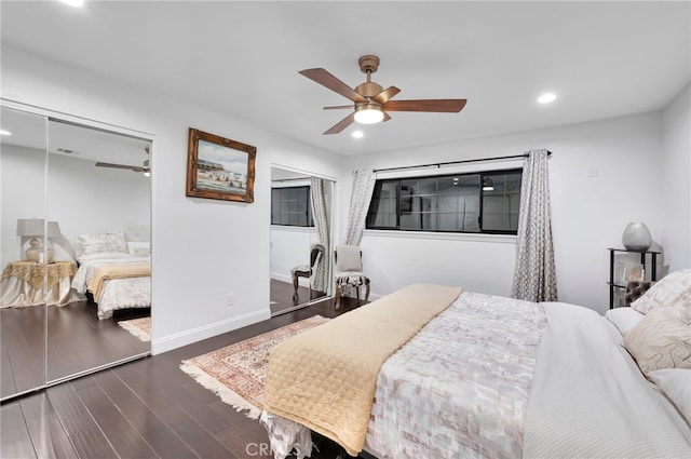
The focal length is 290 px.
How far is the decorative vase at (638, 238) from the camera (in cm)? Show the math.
Edge pixels: (622, 237), (651, 237)
Real size: about 29.6 cm
Apparent size = 651 - 622 = 29 px
Depth = focal length * real size / apparent size = 290 * 29.6 / 29 = 296.0 cm
